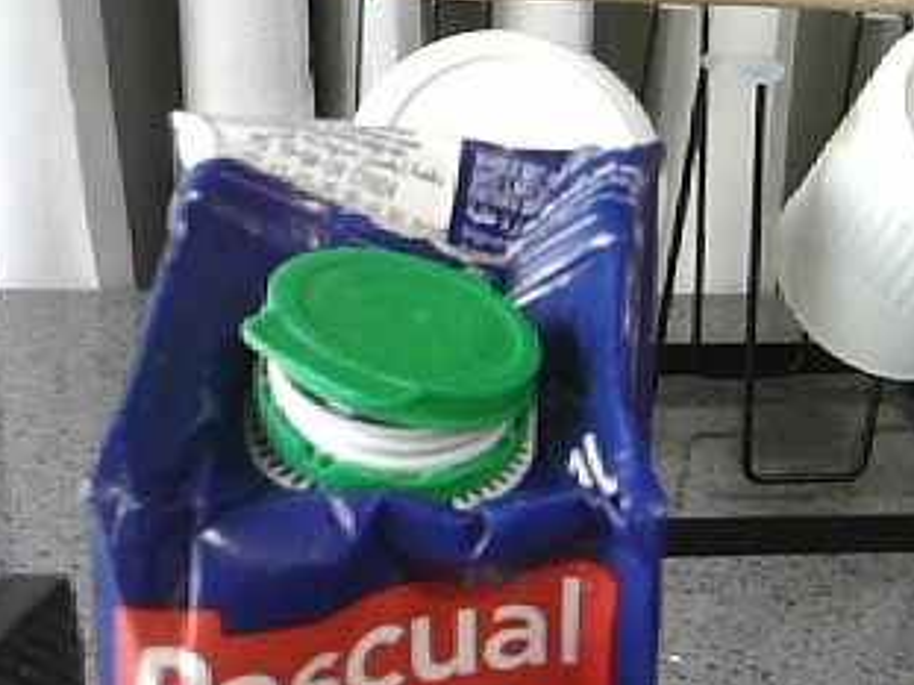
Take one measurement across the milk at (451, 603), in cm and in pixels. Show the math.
Physical size ≈ 5.5 cm
Opposite edges: (94, 612), (656, 599)
Size in the image = √((656 − 94)² + (612 − 599)²) = 562 px
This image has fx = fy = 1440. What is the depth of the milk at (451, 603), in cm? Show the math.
Depth = focal length × physical size ÷ size in the image = 1440 × 5.5 ÷ 562 = 14.1 cm
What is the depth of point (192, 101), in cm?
59.1
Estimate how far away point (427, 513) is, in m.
0.15
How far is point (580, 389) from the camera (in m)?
0.16
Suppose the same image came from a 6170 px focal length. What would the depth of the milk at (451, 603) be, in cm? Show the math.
Depth = focal length × physical size ÷ size in the image = 6170 × 5.5 ÷ 562 = 60.4 cm
